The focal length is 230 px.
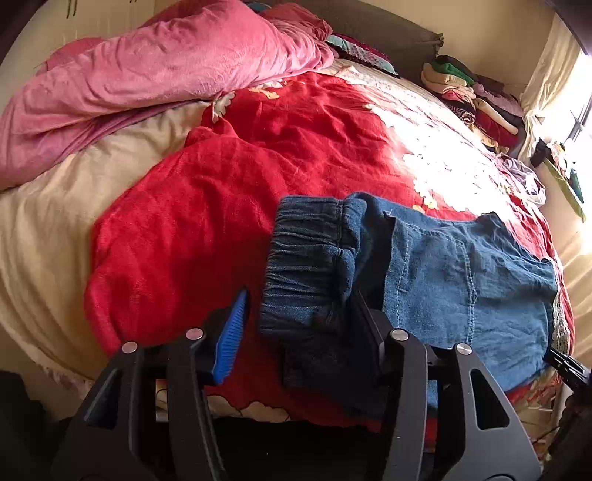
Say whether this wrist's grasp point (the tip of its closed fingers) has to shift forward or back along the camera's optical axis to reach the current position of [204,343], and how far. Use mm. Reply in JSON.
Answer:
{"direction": "back", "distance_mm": 59}

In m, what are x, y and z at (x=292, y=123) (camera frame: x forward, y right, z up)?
(0.267, -0.004, 0.145)

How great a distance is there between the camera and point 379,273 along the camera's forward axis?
0.127 m

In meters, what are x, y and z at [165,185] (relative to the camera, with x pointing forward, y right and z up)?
(0.170, -0.112, 0.044)

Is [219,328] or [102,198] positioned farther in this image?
[102,198]

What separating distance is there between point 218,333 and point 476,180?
0.493 m

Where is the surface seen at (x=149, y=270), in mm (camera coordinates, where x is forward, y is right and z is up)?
(126, -96, -22)

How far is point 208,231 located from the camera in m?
0.162

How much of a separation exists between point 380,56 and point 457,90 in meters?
0.638

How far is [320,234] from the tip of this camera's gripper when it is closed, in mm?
39

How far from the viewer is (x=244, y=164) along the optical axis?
0.201 meters

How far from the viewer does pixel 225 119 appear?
25.5cm

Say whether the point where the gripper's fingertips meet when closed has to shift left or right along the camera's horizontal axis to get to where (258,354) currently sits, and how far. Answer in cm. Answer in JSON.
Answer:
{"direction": "left", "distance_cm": 2.2}

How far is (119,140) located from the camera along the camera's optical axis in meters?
0.229

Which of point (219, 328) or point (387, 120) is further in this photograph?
point (387, 120)

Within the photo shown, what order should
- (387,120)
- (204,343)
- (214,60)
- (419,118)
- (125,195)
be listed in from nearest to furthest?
(204,343) < (125,195) < (214,60) < (387,120) < (419,118)

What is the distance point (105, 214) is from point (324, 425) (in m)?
0.221

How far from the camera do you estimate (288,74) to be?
1.553 feet

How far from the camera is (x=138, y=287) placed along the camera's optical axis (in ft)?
0.379

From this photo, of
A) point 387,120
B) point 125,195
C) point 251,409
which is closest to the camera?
point 251,409

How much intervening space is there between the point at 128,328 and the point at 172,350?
0.073 m

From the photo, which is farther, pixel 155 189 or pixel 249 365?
pixel 155 189

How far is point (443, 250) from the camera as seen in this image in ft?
0.507

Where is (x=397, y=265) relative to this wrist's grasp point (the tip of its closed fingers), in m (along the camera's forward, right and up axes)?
(0.002, 0.064, 0.016)

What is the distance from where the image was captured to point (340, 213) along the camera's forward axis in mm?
139

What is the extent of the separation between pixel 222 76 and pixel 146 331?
0.366 metres

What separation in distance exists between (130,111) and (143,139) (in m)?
0.071
